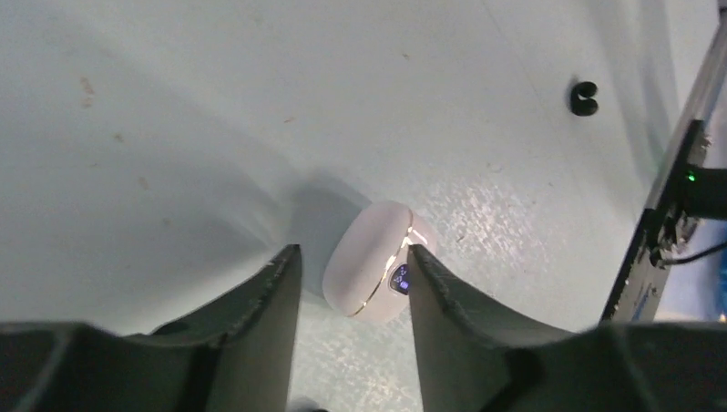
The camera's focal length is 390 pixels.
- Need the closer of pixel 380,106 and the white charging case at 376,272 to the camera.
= white charging case at 376,272
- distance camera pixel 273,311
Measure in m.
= 0.103
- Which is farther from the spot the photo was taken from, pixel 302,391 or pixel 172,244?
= pixel 302,391
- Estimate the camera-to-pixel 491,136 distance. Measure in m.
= 0.240
